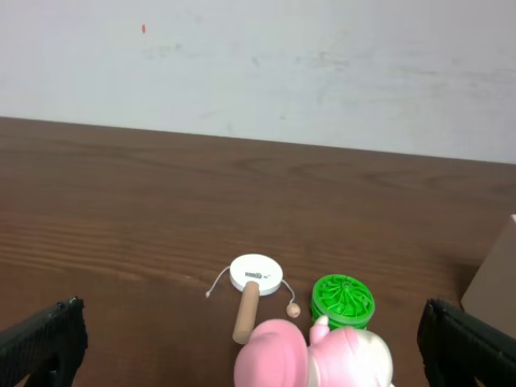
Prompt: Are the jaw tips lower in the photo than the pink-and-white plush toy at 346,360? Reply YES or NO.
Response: NO

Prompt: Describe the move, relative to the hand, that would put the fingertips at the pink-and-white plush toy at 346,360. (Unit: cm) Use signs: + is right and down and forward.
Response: (6.4, 12.2, 8.3)

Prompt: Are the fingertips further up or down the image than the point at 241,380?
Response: up

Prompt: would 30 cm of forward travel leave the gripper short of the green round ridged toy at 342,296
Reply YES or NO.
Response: NO

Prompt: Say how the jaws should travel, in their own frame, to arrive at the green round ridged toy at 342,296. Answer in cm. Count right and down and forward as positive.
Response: (7.9, 13.2, 15.4)

